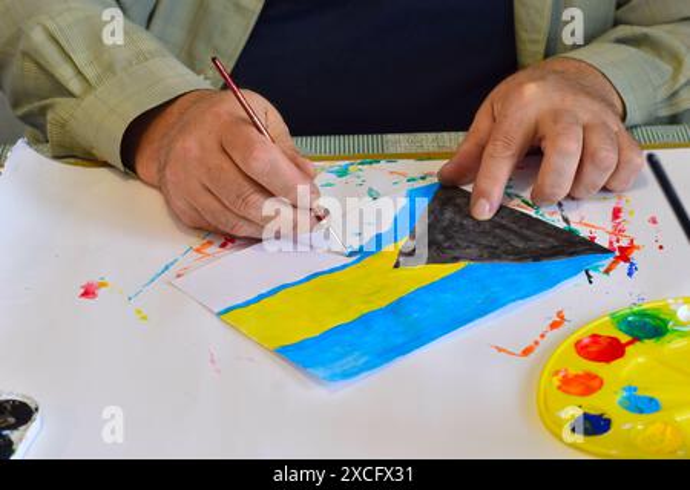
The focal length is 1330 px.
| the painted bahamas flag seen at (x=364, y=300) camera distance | 78 cm. |
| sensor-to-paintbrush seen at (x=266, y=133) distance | 84 cm. |
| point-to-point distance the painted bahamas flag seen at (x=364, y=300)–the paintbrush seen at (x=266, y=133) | 13 cm. |
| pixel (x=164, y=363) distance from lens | 74 cm. |
